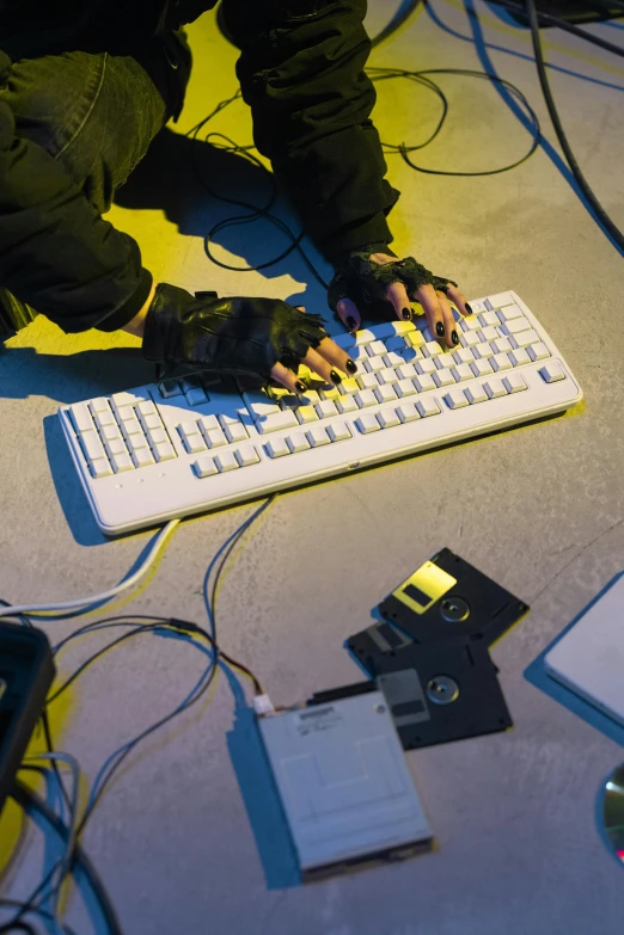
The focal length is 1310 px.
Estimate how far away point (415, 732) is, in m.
0.99
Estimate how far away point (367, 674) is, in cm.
102.3
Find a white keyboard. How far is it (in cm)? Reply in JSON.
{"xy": [317, 431], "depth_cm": 111.7}
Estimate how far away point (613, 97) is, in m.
1.47
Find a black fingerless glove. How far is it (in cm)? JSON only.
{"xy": [226, 333], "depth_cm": 115.6}
